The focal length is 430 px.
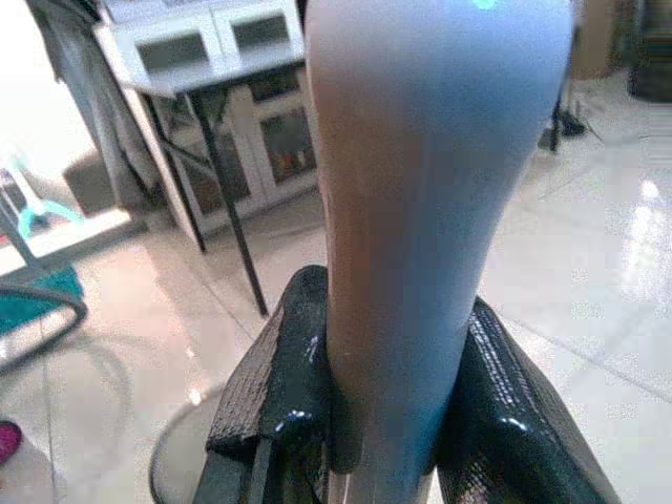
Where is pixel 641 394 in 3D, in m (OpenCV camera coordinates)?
(0.610, 0.291, 0.858)

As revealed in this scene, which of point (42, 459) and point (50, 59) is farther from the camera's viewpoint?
point (50, 59)

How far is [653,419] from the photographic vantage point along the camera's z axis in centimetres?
81.6

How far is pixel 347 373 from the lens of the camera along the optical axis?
6.3cm

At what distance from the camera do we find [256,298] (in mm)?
1212

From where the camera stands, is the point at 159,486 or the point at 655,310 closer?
the point at 159,486

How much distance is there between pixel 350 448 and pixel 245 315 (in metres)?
1.238

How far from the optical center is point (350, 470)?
71 mm

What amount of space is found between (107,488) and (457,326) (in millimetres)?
1068

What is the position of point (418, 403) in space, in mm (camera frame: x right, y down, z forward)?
(12, 23, 63)

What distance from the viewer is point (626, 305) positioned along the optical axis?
3.400 ft

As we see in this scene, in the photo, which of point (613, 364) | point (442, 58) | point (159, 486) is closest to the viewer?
point (442, 58)

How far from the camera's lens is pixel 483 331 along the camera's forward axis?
0.065m

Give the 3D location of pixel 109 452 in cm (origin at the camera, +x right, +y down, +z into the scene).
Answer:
(-51.0, 44.9, 94.7)

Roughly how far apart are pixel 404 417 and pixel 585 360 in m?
1.045

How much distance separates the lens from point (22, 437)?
3.311 feet

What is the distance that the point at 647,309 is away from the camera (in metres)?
1.015

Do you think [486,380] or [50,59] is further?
[50,59]

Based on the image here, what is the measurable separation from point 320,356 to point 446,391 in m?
0.020

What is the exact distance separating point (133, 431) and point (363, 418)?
1103 millimetres

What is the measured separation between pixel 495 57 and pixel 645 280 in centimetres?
129.0

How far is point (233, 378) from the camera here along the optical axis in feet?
0.212

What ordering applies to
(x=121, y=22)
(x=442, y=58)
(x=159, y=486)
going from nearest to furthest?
1. (x=442, y=58)
2. (x=159, y=486)
3. (x=121, y=22)
